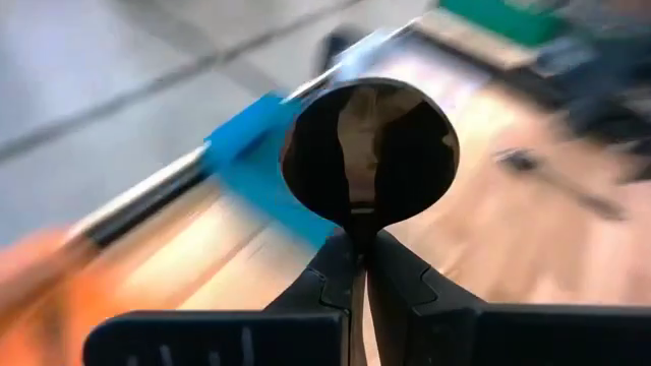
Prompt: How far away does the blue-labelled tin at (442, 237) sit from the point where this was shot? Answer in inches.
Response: I don't see any blue-labelled tin in this image.

Prompt: I want to know how far the dark spoon at (368, 153) is from the camera. Answer in inches.
Response: I'd say 3 inches.

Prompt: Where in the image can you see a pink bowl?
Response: I can't find the pink bowl in this picture.

